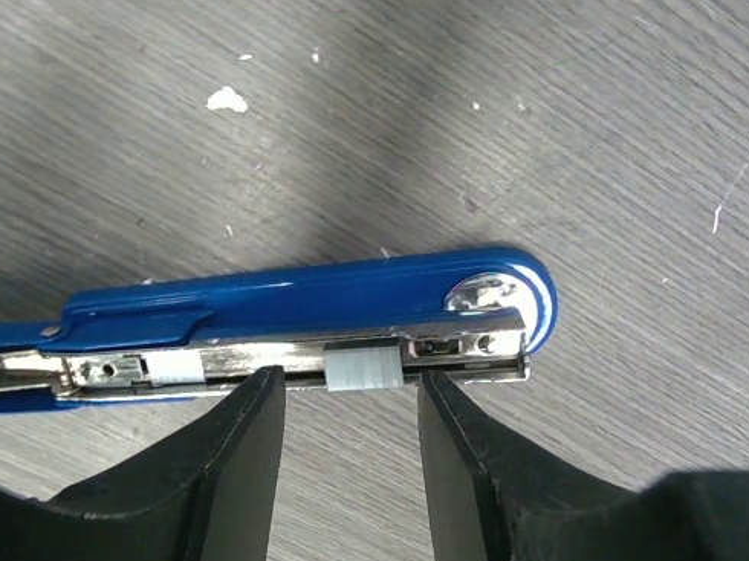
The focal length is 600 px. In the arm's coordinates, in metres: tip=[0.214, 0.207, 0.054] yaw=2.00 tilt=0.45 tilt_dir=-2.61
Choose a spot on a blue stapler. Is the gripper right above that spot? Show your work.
Blue stapler: at (466, 314)
Spot straight below the gripper: (352, 361)
Gap right in the image ≈ 0.031 m
Gap up in the image ≈ 0.009 m
Image right, in the arm's axes = (cos(yaw), sin(yaw)) = (cos(2.00), sin(2.00)) = (-0.416, 0.909)
Image up, in the arm's axes = (-sin(yaw), cos(yaw)) = (-0.909, -0.416)
Move = gap right · image right + gap up · image up = 0.031 · (-0.416, 0.909) + 0.009 · (-0.909, -0.416) = (-0.021, 0.024) m
New position = tip + move = (0.214, 0.207) + (-0.021, 0.024) = (0.193, 0.231) m
Length of the move = √((-0.021)² + 0.024²) = 0.032 m
Lined up (within 0.02 m)? 0.032 ≥ 0.02, so no
